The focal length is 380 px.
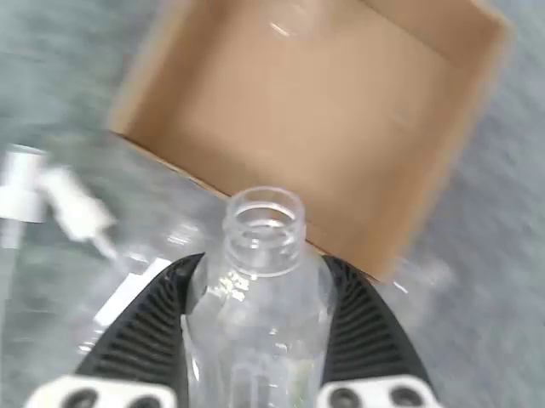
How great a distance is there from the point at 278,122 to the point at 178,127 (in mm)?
63

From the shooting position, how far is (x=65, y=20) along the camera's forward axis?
0.781ft

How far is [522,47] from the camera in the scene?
0.273 meters

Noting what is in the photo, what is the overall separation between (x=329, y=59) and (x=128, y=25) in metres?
0.130

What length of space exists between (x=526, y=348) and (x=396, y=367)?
230 millimetres

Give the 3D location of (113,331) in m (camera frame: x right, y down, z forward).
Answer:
(-0.039, 0.030, 0.090)

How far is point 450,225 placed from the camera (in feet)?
0.847

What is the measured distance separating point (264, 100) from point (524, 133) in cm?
18.3

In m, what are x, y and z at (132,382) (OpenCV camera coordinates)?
(-0.029, 0.035, 0.076)

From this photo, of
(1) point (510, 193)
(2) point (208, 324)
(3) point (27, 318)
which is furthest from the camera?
(1) point (510, 193)

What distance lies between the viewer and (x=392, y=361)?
85mm

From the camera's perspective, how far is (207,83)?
24.5cm

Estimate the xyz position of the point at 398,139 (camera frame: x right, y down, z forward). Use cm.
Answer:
(7.8, -4.3, 25.6)

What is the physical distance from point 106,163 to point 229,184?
0.076 m

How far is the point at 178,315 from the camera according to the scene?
0.324 feet

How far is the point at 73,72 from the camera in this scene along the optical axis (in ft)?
0.776

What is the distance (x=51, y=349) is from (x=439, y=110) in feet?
0.925

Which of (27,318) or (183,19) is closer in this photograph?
(183,19)

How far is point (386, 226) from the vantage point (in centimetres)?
22.9

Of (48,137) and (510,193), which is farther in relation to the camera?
(510,193)

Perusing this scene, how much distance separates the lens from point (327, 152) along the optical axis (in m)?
0.251

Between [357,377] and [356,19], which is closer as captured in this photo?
[357,377]

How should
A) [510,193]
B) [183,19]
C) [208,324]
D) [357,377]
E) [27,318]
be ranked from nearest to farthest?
1. [357,377]
2. [208,324]
3. [183,19]
4. [27,318]
5. [510,193]
